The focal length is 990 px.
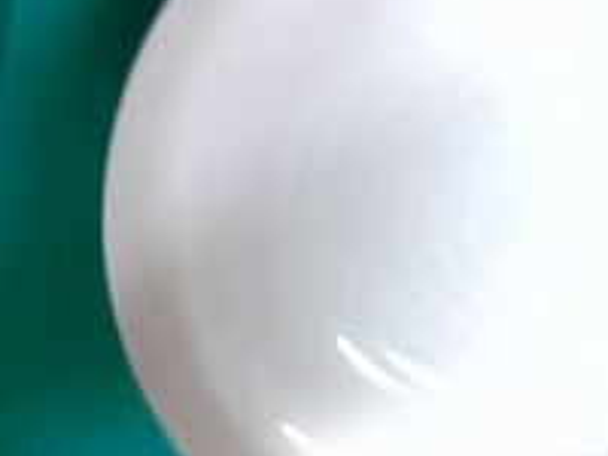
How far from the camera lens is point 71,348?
0.317m

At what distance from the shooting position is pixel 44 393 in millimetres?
318

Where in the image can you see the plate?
(557, 190)

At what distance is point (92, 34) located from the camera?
303mm

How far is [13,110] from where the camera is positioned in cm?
30.2

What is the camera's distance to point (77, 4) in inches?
11.83

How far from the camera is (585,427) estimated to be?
0.238 metres
